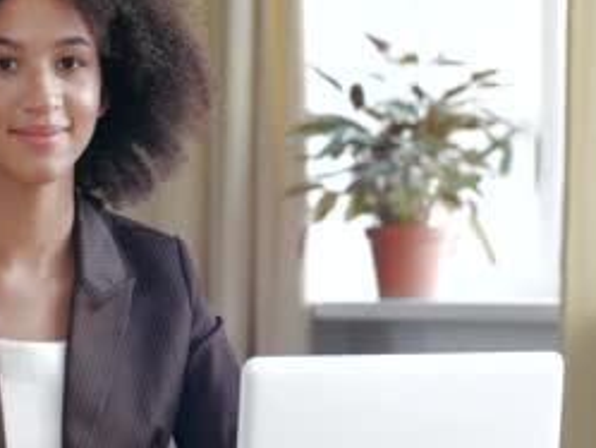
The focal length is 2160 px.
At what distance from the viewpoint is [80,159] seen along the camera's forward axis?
2.48 metres

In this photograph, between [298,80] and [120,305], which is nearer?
[120,305]

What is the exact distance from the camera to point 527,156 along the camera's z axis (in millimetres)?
4013

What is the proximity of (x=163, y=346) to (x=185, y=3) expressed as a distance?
42 cm

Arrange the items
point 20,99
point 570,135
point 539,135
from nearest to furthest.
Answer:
point 20,99, point 570,135, point 539,135

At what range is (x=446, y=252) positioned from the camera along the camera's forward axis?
391 cm

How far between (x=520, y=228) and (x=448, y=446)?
2353 millimetres

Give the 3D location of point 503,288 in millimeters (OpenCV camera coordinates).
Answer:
(383, 120, 4024)

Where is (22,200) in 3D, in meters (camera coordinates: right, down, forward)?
(-0.29, -0.02, 2.24)

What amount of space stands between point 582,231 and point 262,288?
93 cm

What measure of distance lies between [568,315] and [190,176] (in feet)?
3.64

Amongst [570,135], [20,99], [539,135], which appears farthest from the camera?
[539,135]

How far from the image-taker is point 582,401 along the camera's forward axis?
10.8ft

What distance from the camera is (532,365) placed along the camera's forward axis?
5.83ft

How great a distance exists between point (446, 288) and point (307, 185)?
375 mm

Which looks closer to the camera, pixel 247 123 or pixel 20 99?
pixel 20 99

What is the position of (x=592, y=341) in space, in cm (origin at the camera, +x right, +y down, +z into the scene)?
(45, 18, 328)

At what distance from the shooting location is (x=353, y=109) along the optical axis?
13.5 ft

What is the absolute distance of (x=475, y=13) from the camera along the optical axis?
13.5 feet

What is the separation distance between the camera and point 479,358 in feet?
5.73

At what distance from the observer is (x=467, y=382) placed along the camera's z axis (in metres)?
1.72

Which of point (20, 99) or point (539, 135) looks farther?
point (539, 135)

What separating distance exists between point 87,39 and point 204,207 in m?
1.94
